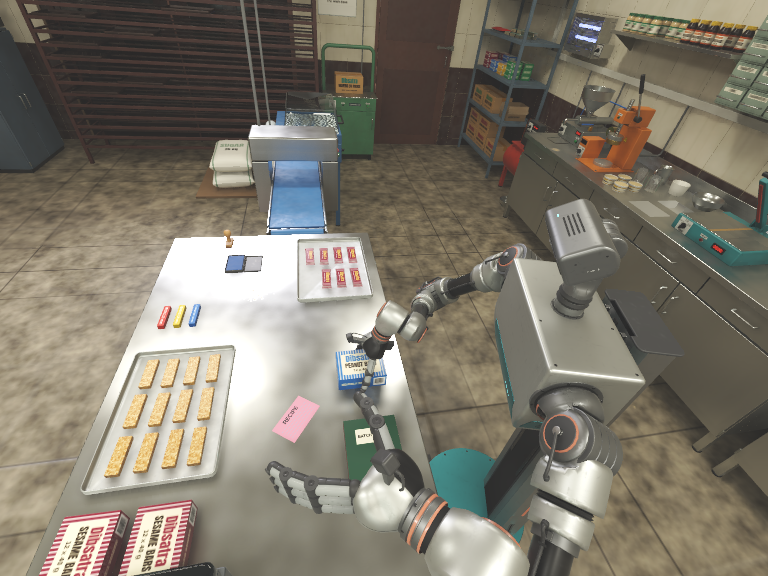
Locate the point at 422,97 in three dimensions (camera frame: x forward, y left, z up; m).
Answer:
(4.884, -0.517, 2.559)

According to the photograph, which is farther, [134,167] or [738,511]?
[134,167]

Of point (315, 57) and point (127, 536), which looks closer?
point (127, 536)

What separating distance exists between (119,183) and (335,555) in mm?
4287

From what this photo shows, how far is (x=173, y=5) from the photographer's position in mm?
3519

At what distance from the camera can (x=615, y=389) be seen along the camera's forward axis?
2.193 feet

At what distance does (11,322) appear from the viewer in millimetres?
2303

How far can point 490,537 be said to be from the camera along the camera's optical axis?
359mm

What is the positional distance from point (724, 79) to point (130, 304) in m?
4.21

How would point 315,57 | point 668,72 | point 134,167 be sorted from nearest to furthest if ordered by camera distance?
point 668,72
point 315,57
point 134,167

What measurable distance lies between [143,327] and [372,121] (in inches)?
150.86

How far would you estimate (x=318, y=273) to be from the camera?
1555mm

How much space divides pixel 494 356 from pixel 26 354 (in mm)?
2844

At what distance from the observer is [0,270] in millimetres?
2650

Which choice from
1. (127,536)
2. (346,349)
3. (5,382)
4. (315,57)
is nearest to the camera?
(127,536)

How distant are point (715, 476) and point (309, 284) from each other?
91.15 inches

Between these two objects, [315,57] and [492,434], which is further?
[315,57]

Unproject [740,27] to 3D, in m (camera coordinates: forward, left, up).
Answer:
(2.168, -2.126, 1.553)

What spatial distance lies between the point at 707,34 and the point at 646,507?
2.78 meters

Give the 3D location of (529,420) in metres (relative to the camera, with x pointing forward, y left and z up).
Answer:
(0.767, -0.307, -0.280)

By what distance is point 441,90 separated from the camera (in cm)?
487.5

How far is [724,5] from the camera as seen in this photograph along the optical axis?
7.648ft

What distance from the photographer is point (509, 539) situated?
359 millimetres
